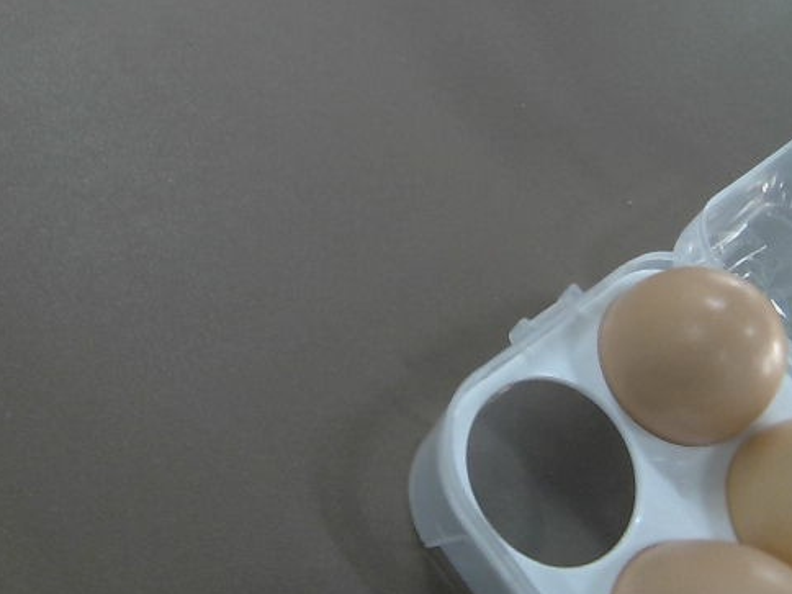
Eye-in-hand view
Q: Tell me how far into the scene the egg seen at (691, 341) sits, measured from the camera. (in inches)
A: The camera is 6.6 in from the egg seen at (691, 341).
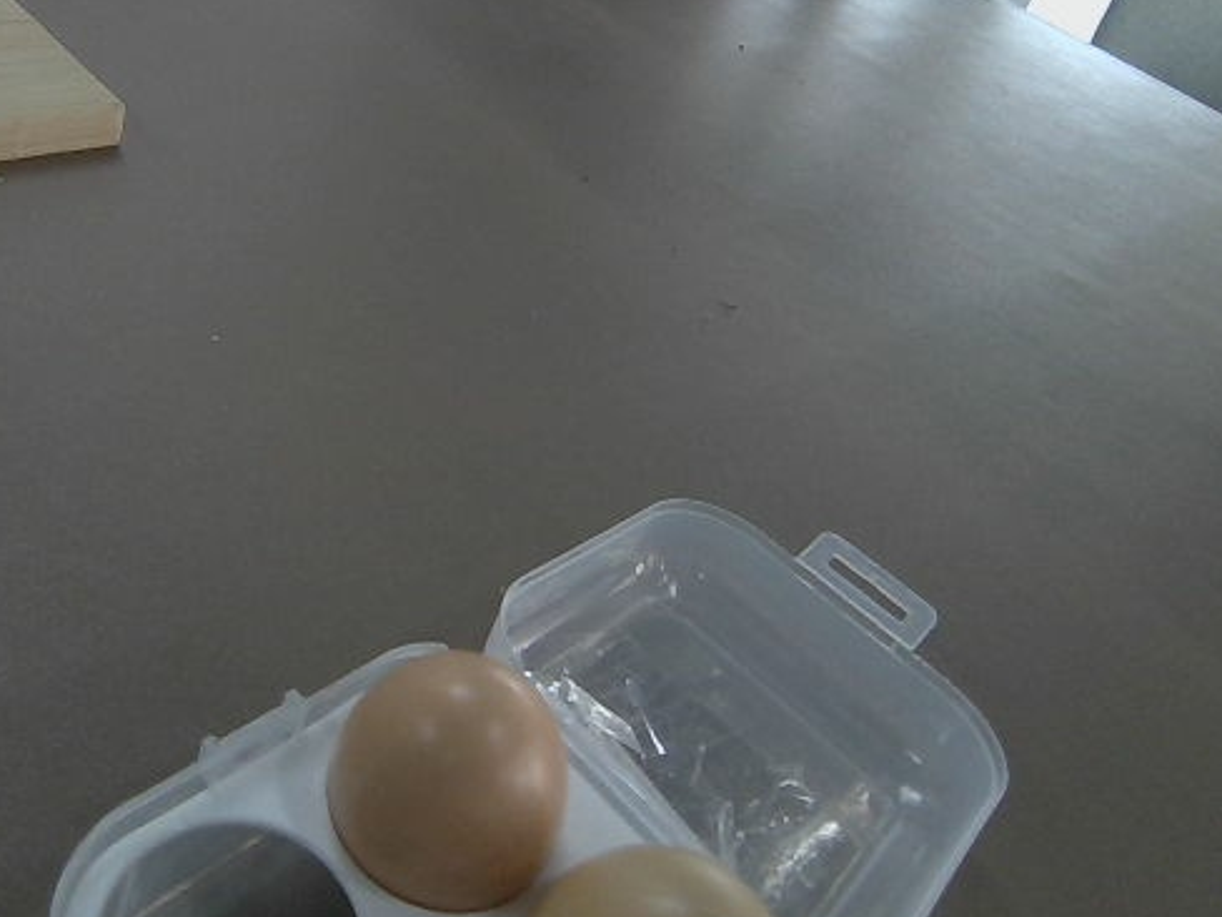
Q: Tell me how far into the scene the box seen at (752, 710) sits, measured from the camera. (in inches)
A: The camera is 11.4 in from the box seen at (752, 710).
